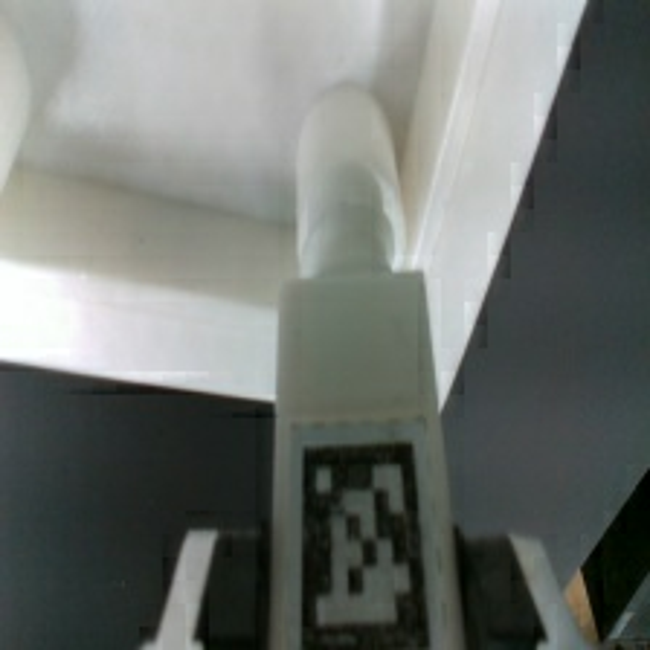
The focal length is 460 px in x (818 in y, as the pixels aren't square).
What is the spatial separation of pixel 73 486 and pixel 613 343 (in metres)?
0.257

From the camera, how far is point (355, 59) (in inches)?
5.55

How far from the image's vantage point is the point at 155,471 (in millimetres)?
225

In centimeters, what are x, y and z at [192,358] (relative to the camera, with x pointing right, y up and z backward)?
(-4.6, -0.7, -15.3)

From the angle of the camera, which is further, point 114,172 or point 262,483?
point 262,483

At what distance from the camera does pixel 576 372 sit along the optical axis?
0.213 meters

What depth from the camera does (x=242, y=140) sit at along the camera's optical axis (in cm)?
15.0

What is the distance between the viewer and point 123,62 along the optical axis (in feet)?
0.450

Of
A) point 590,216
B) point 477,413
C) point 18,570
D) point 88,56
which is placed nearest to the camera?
point 88,56

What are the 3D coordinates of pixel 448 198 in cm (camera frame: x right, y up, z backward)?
(3.4, 2.0, -13.3)

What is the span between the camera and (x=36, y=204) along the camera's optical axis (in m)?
0.145

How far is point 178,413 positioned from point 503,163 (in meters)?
0.150

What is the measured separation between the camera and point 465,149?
0.415 ft

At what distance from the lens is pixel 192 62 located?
0.139 meters

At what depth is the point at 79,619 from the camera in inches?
11.19

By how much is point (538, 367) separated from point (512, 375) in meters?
0.012

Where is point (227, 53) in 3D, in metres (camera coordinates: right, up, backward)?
(-0.031, 0.045, -0.138)

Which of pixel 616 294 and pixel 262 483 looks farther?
pixel 262 483

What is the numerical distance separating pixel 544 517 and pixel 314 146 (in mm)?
204

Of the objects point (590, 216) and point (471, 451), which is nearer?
point (590, 216)

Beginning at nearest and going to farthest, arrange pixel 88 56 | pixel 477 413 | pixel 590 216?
pixel 88 56
pixel 590 216
pixel 477 413

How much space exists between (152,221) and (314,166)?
0.057m

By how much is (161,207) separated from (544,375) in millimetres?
170
